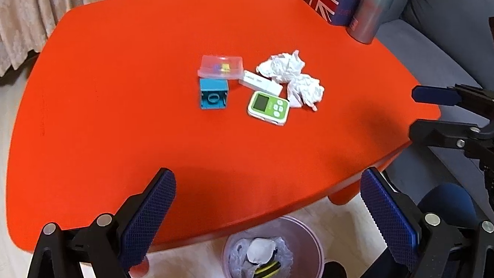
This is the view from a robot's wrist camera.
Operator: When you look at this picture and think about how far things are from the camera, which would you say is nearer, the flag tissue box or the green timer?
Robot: The green timer.
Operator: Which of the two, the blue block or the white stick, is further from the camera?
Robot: The white stick.
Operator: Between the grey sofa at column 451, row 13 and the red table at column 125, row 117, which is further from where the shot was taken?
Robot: The grey sofa.
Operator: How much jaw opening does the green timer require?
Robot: 4.9 cm.
